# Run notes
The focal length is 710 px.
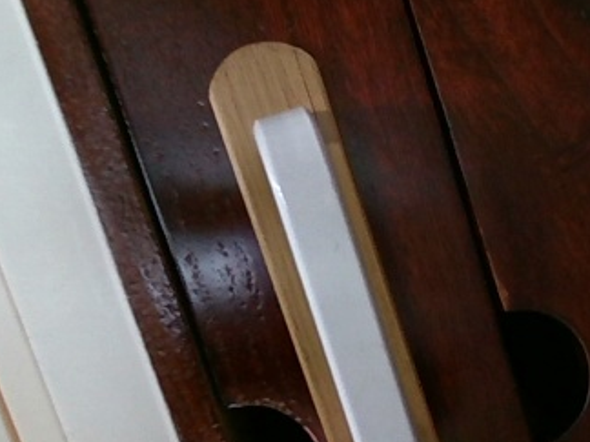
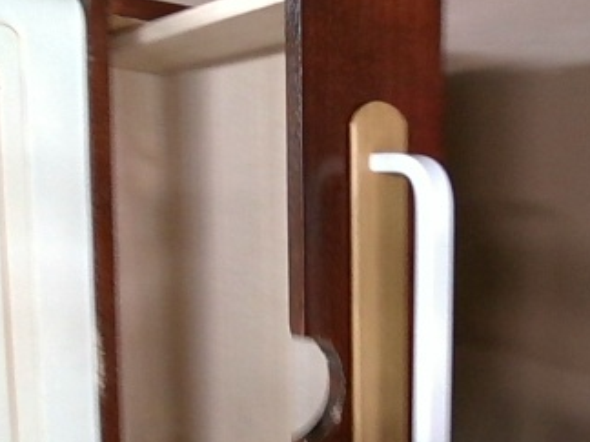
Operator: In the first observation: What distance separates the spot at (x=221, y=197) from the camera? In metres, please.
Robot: around 0.189 metres
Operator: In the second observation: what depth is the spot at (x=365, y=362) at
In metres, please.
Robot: around 0.280 metres
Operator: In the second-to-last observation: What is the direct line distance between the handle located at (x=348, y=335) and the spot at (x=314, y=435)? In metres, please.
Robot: around 0.047 metres
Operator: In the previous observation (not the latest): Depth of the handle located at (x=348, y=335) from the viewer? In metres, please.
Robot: around 0.157 metres
